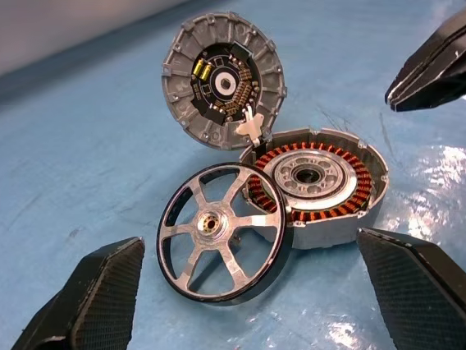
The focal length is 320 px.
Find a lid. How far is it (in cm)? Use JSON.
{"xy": [223, 81], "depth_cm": 22.1}
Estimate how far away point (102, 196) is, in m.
0.263
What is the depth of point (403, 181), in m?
0.231
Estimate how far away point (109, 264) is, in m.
0.082
